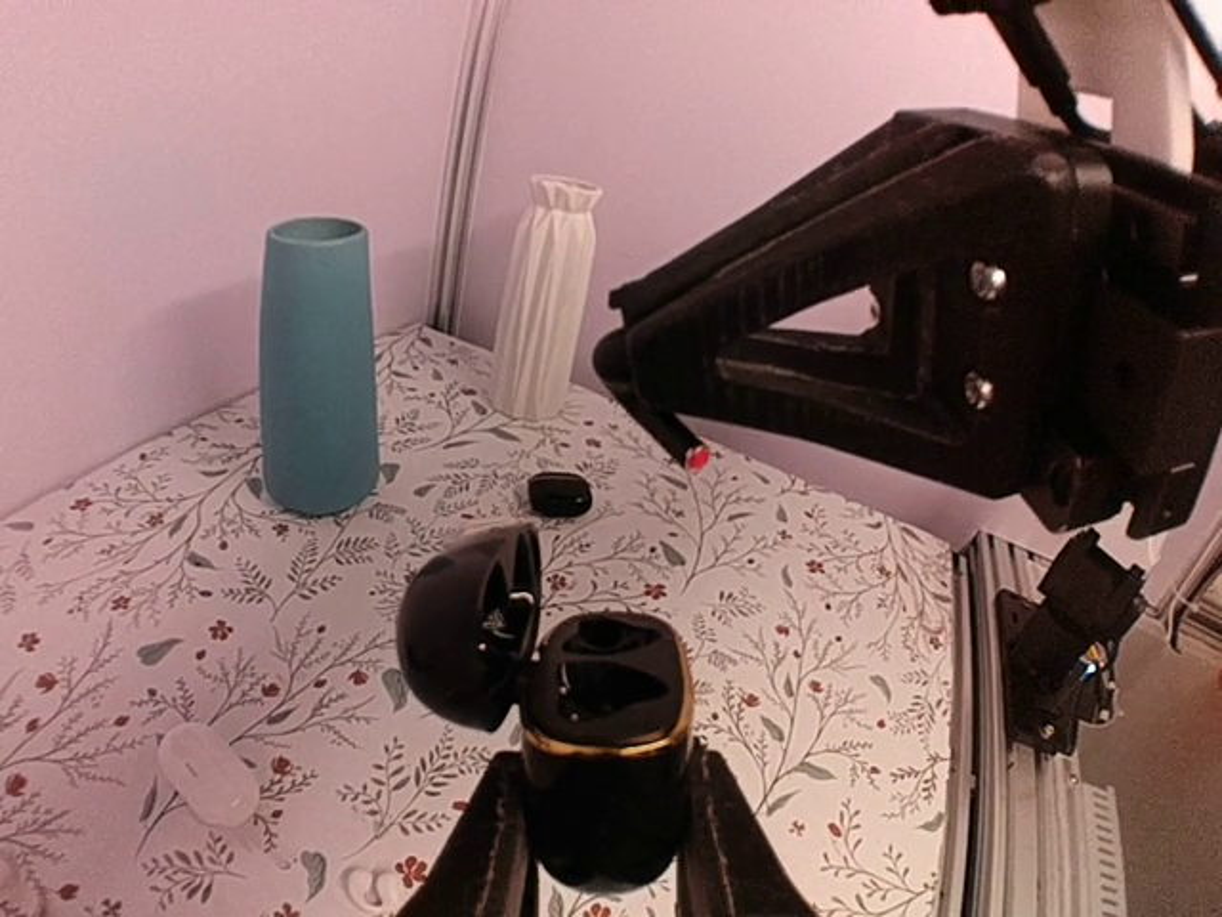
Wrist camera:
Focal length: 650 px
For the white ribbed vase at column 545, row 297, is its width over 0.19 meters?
no
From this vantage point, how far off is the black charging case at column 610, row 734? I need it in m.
Somewhere near 0.069 meters.
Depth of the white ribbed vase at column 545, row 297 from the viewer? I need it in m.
The camera is 0.595 meters from the white ribbed vase at column 545, row 297.
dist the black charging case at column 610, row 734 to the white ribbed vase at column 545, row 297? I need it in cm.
Around 55.8 centimeters, point to point.
